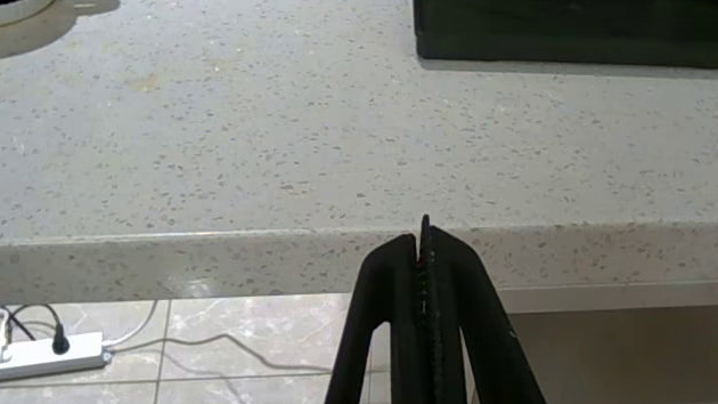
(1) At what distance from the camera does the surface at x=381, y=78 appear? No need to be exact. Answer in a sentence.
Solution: Relative to the camera, the surface at x=381, y=78 sits at a depth of 40 centimetres.
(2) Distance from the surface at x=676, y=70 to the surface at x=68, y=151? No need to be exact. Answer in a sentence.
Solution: Between the surface at x=68, y=151 and the surface at x=676, y=70, the distance is 32 centimetres.
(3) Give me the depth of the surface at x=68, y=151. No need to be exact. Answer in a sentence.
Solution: The surface at x=68, y=151 appears at a camera distance of 35 centimetres.
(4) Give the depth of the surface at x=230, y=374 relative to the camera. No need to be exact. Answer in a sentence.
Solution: As far as I can tell, the surface at x=230, y=374 is 134 centimetres from the camera.
